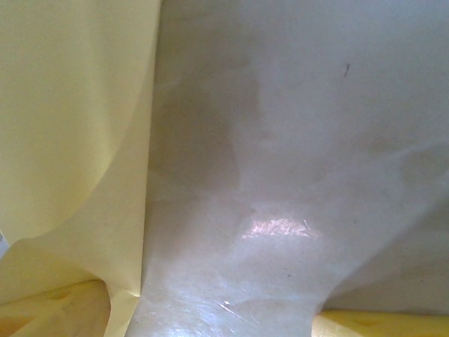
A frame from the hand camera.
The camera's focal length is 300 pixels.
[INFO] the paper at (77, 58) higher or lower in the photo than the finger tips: higher
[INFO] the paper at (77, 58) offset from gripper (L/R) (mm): 36 left
